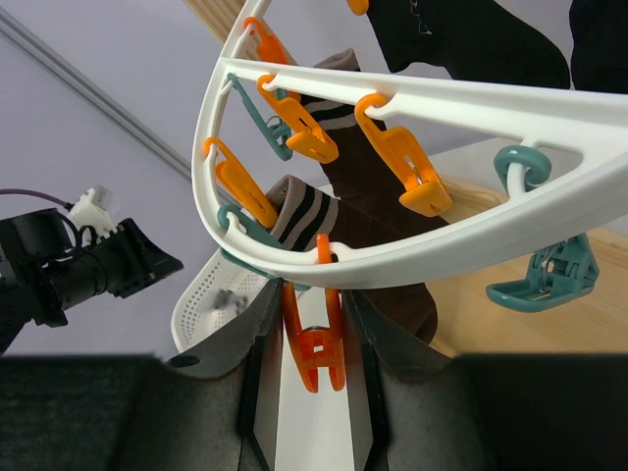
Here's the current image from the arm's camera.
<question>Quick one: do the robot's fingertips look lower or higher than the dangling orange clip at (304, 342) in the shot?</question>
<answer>higher</answer>
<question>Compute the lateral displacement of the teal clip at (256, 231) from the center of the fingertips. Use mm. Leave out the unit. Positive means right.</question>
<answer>-27</answer>
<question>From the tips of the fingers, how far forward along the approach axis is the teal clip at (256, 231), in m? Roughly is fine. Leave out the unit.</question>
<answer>0.04</answer>
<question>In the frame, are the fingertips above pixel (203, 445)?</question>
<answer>yes</answer>
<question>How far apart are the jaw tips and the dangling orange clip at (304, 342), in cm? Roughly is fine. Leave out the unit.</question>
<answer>2</answer>
